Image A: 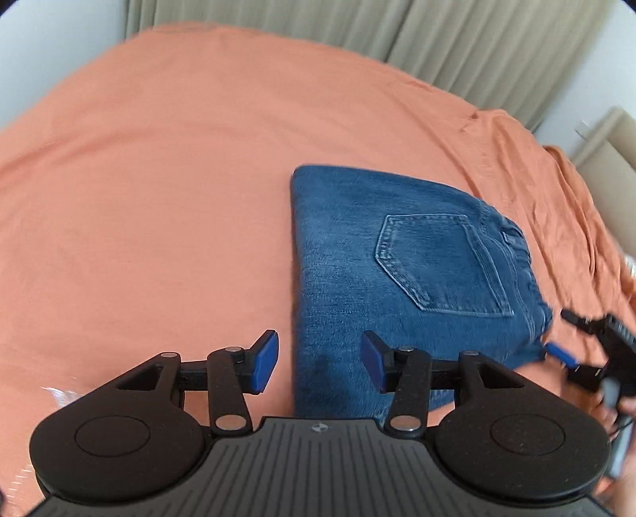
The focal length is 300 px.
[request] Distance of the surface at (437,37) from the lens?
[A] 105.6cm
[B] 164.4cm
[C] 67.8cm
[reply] [A] 105.6cm
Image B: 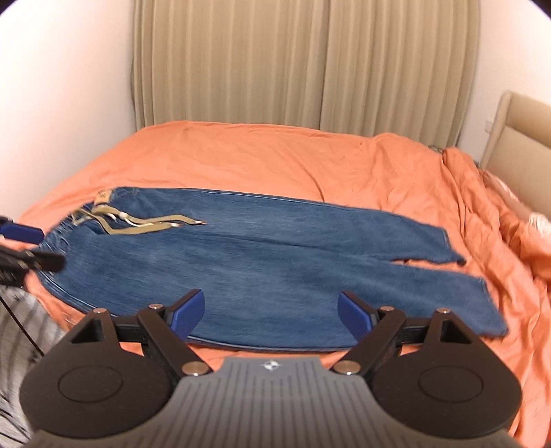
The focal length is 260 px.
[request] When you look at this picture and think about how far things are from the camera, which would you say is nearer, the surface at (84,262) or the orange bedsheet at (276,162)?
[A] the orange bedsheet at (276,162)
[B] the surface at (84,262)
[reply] [B] the surface at (84,262)
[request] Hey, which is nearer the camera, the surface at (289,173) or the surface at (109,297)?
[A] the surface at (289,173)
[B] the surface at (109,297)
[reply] [B] the surface at (109,297)
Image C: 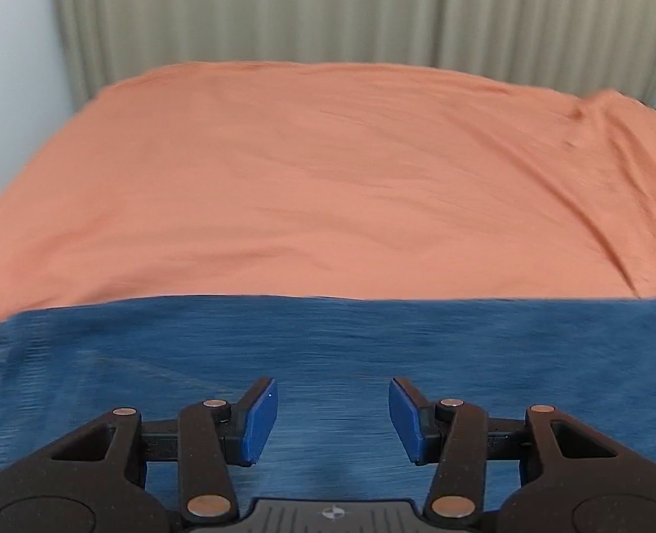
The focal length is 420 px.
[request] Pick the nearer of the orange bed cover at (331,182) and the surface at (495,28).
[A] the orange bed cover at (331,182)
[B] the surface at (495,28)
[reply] [A] the orange bed cover at (331,182)
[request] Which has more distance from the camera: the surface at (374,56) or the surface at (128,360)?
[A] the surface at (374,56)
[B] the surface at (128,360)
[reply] [A] the surface at (374,56)
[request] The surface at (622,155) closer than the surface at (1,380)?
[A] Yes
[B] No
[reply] [B] No
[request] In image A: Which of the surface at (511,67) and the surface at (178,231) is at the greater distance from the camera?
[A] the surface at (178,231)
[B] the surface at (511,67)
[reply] [B] the surface at (511,67)
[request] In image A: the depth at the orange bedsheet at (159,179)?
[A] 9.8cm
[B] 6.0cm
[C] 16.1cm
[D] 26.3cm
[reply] [D] 26.3cm
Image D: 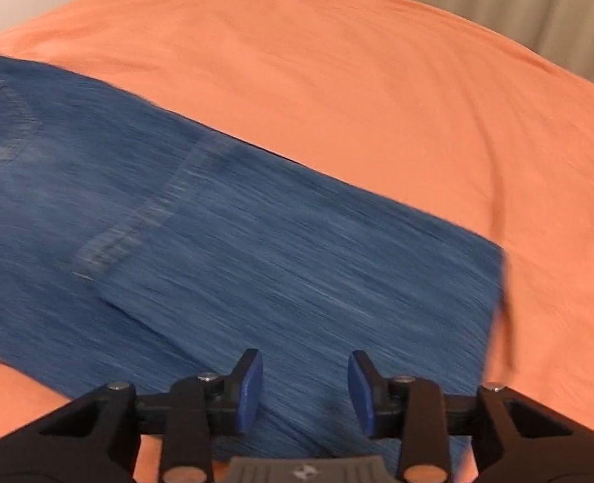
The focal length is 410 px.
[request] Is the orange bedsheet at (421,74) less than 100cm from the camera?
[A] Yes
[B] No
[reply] [A] Yes
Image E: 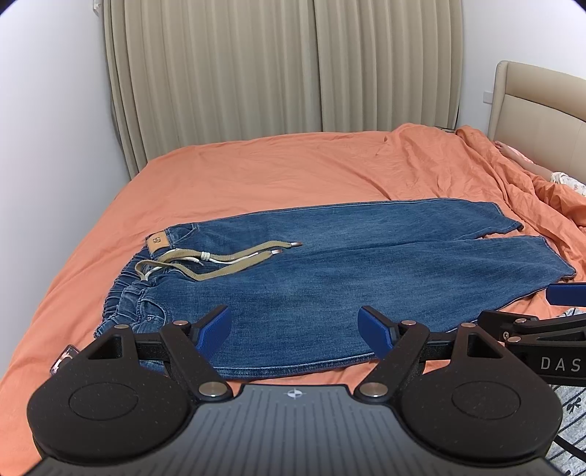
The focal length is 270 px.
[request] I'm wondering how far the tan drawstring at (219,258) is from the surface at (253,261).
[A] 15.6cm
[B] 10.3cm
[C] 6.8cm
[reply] [C] 6.8cm
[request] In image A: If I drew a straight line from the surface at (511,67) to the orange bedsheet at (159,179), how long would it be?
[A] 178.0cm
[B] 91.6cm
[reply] [A] 178.0cm
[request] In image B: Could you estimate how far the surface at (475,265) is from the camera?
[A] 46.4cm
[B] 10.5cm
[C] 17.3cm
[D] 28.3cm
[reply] [A] 46.4cm
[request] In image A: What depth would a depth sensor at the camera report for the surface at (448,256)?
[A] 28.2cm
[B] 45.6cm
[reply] [A] 28.2cm
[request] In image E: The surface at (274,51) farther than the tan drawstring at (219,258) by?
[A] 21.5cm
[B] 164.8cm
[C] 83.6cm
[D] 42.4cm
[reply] [C] 83.6cm
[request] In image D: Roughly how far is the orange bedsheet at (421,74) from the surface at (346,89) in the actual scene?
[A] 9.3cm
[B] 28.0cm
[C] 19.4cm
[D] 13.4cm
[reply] [D] 13.4cm
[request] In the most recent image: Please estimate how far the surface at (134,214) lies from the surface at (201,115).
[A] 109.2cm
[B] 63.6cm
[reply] [A] 109.2cm
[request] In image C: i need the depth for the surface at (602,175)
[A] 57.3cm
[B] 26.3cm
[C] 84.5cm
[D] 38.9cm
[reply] [A] 57.3cm
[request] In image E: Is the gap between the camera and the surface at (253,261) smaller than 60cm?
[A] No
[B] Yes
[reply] [B] Yes
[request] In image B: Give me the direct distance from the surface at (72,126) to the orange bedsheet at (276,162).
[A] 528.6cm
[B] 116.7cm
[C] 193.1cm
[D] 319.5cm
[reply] [B] 116.7cm
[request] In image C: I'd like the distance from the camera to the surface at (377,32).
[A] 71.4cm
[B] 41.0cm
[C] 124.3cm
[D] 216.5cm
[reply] [C] 124.3cm
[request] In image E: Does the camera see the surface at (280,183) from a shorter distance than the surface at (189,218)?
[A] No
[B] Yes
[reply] [A] No
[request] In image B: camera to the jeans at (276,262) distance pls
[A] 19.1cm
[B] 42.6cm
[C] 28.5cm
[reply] [B] 42.6cm
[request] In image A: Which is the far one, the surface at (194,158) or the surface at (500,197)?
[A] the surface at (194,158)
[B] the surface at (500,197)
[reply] [B] the surface at (500,197)
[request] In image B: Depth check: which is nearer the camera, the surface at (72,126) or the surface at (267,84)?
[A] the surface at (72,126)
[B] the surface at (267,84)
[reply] [A] the surface at (72,126)
